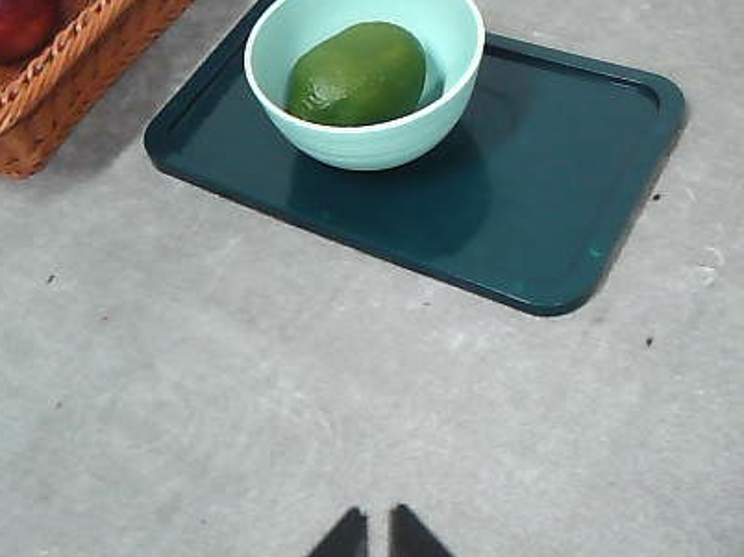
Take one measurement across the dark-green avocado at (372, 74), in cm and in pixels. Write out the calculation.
True span ≈ 6.8 cm
Edge pixels: (291, 74), (424, 74)
Apparent span = 424 - 291 = 133 px
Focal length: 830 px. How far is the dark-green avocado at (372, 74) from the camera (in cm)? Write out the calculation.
Distance = focal length · true span / apparent span = 830 · 6.8 / 133 = 42.4 cm
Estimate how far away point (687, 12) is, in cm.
48.2
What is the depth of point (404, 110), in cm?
42.7
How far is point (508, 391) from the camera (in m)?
0.372
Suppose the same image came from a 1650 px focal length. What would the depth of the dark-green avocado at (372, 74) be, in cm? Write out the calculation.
Distance = focal length · true span / apparent span = 1650 · 6.8 / 133 = 84.4 cm
